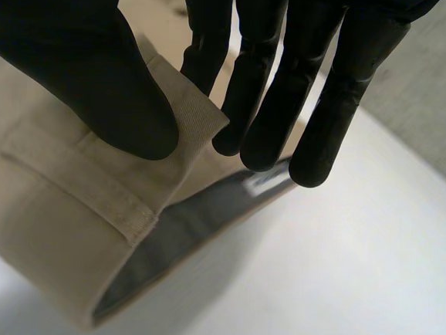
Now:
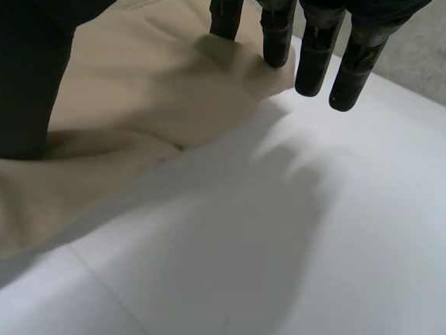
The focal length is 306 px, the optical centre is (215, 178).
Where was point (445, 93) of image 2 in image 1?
[372, 105]
